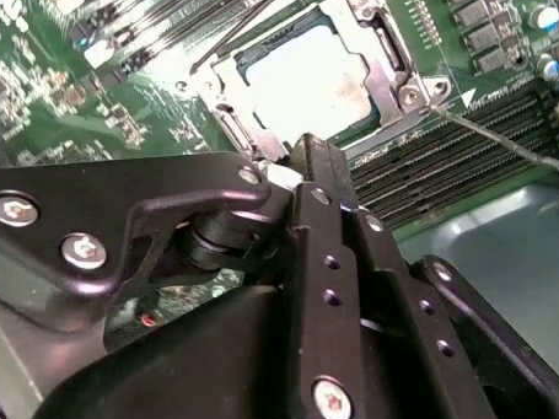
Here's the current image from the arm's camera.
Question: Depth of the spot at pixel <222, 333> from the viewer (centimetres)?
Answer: Its depth is about 7.8 cm.

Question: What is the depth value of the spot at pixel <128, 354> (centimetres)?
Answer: Its depth is about 6.8 cm.

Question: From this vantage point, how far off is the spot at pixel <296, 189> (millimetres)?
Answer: That's 124 mm.

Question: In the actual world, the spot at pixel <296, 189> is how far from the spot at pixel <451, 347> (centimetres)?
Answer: It comes to 5.3 cm.

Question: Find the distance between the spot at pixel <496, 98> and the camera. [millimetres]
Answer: The depth is 205 mm.

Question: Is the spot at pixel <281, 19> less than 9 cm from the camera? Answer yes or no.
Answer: no

